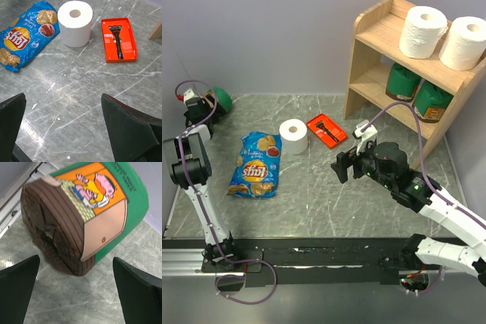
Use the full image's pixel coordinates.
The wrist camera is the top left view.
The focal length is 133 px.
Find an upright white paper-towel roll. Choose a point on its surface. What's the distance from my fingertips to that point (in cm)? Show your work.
Where the fingertips would meet: at (62, 96), depth ≈ 14.9 cm
Upright white paper-towel roll: at (75, 23), depth ≈ 38.9 cm
Ahead = object depth - fingertip depth = 38.9 - 14.9 = 24.0 cm
Right of the fingertips ≈ 2.8 cm
Down from the fingertips ≈ -18.6 cm
Distance = sqrt(ahead^2 + right^2 + down^2) = sqrt(24.0^2 + 2.8^2 + (-18.6)^2) = 30.5 cm
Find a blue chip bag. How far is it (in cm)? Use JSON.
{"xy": [20, 35], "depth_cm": 47.4}
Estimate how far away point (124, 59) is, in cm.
42.7
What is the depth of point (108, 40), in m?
0.463
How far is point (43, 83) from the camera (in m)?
0.442
